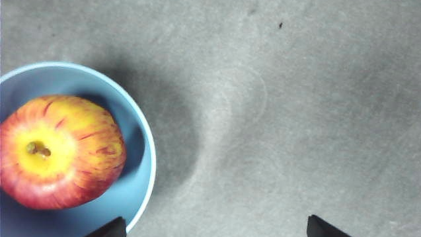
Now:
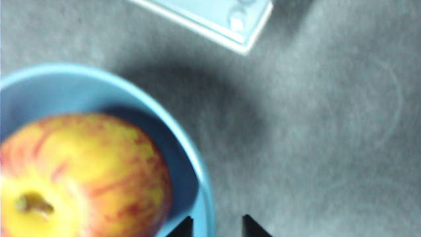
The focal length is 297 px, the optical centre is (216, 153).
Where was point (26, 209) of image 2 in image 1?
[34, 151]
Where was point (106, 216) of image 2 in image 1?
[89, 151]
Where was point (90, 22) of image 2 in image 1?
[61, 37]
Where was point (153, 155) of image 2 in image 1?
[114, 124]
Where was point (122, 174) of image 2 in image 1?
[98, 128]
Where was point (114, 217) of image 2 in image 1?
[93, 152]
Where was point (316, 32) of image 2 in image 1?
[217, 52]
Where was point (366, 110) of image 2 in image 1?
[247, 100]
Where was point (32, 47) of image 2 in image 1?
[12, 53]
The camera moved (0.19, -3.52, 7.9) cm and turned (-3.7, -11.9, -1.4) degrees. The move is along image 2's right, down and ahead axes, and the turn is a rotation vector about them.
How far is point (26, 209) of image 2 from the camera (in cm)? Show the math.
Match in image 1: (34, 151)
Lens distortion: small
Corrected for the turn = (34, 151) rotated by (3.7, 11.9, 1.4) degrees = (110, 129)
Disparity in x = 110 - 26 = 84 px
Pixels from centre = 110 - 216 = -106 px
Depth = (focal length * move right - pixels from centre * move ahead) / disparity = (297 * 0.19 - (-106) * 7.9) / 84 = (56.43 - (-837.4)) / 84 = 893.83 / 84 = 10.6 cm
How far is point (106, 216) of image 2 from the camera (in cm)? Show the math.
Match in image 1: (89, 151)
Lens distortion: small
Corrected for the turn = (89, 151) rotated by (3.7, 11.9, 1.4) degrees = (157, 130)
Disparity in y = 130 - 216 = -86 px
Pixels from centre = 130 - 153 = -23 px
Depth = (focal length * move down - pixels from centre * move ahead) / disparity = (297 * (-3.52) - (-23) * 7.9) / (-86) = (-1045.44 - (-181.7)) / (-86) = -863.74 / (-86) = 10.0 cm
